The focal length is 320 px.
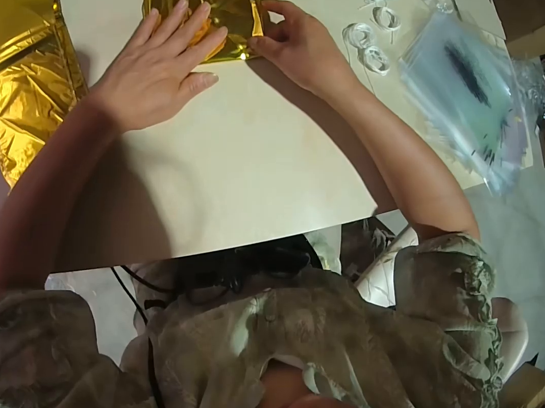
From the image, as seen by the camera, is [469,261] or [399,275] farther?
[399,275]

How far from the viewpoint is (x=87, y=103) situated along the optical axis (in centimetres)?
23.3

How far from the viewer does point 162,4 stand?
11.68 inches

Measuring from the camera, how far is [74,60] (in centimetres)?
28.4

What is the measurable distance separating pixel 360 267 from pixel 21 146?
1241 mm

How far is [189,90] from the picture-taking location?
0.972 feet

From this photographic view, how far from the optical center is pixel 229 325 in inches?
10.84

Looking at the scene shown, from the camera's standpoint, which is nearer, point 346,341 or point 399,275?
point 346,341

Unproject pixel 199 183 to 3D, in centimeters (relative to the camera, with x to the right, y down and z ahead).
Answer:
(-7.7, -2.2, 32.3)

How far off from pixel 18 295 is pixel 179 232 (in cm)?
17.8

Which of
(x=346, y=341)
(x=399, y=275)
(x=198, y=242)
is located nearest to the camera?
(x=346, y=341)

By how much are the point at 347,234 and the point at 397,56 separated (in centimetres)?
89.7

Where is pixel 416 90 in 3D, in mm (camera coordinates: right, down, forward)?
(210, -153, 390)

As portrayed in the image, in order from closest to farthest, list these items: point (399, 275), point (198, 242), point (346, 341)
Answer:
point (346, 341) < point (198, 242) < point (399, 275)

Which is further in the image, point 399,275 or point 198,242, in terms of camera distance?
point 399,275

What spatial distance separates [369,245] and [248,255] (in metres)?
0.941

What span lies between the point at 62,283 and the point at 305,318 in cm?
111.8

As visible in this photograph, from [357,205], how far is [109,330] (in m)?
1.149

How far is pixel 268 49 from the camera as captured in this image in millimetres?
299

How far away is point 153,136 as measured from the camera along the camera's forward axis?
308 mm

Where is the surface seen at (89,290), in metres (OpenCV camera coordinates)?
(-0.688, 0.348, 1.032)

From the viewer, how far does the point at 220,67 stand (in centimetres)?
32.5

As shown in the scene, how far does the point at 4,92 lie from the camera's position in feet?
0.847
